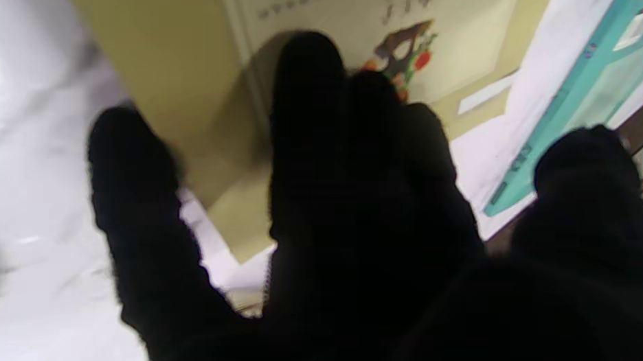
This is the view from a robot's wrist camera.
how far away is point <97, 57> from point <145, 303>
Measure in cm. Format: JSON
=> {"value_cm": 5.2}
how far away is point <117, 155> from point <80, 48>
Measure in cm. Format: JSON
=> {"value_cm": 2.3}
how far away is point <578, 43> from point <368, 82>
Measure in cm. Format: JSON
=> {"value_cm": 18.7}
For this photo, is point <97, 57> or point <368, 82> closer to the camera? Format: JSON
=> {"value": "point <97, 57>"}
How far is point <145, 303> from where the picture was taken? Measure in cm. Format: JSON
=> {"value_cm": 8.1}
